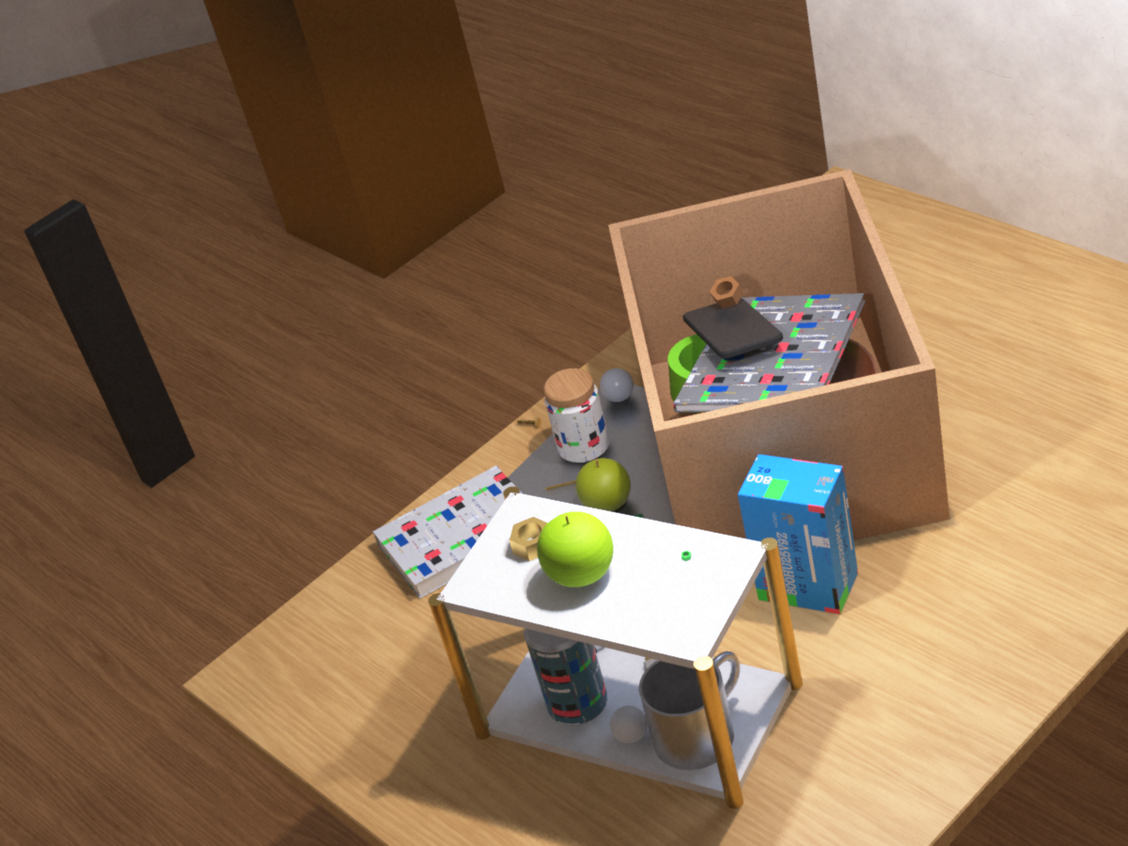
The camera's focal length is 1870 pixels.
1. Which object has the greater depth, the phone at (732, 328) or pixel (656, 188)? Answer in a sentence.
As for the phone at (732, 328) and pixel (656, 188), the farther away is pixel (656, 188).
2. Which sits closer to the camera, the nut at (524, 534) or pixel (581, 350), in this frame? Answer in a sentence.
Of the nut at (524, 534) and pixel (581, 350), nearest the camera position is the nut at (524, 534).
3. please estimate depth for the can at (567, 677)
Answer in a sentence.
The photo places the can at (567, 677) at a depth of 191 cm.
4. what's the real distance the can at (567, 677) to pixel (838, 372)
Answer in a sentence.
From the can at (567, 677) to pixel (838, 372) it is 55 cm.
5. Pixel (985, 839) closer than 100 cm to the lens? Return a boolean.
false
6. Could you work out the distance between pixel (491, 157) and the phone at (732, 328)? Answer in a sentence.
The distance separating pixel (491, 157) and the phone at (732, 328) is roughly 191 cm.
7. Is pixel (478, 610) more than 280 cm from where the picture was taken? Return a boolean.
false
